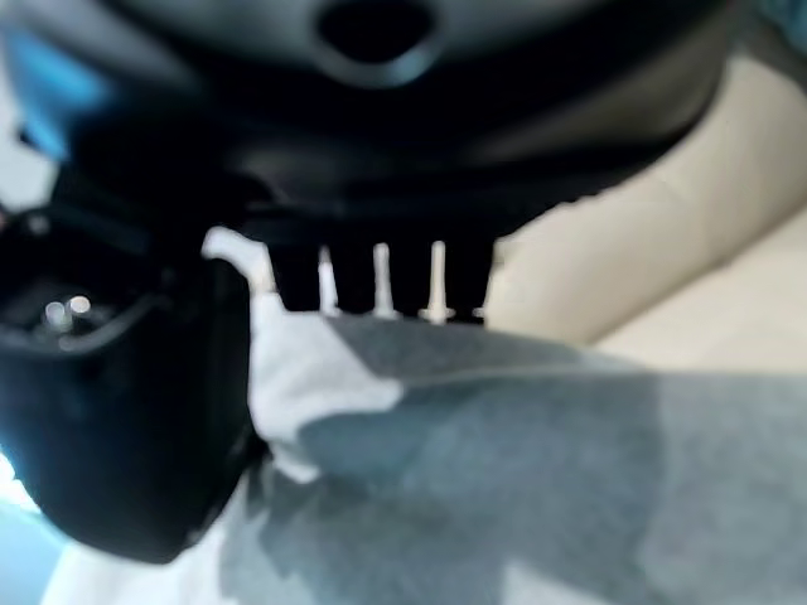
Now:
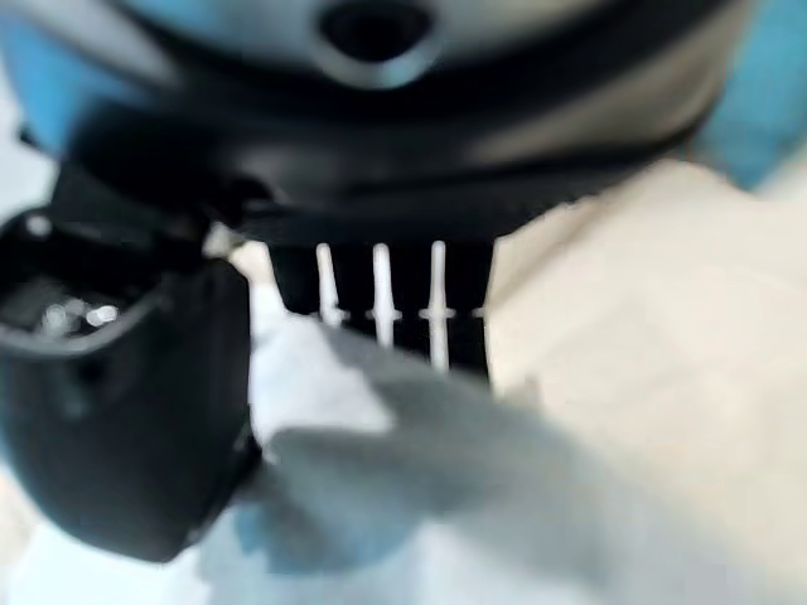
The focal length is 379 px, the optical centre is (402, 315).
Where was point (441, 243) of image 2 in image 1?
on the gripper
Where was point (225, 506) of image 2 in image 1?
on the gripper
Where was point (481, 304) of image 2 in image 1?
on the gripper
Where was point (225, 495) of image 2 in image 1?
on the gripper
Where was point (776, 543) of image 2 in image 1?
out of view
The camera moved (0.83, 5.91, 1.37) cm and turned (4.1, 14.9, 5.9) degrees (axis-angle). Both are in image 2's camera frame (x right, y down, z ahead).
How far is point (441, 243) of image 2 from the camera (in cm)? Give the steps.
Match in image 1: it moves with the camera, so can't triangulate
Depth by eye ≈ 10.7 cm
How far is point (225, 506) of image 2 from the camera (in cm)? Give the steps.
Match in image 1: it moves with the camera, so can't triangulate
Depth by eye ≈ 8.4 cm
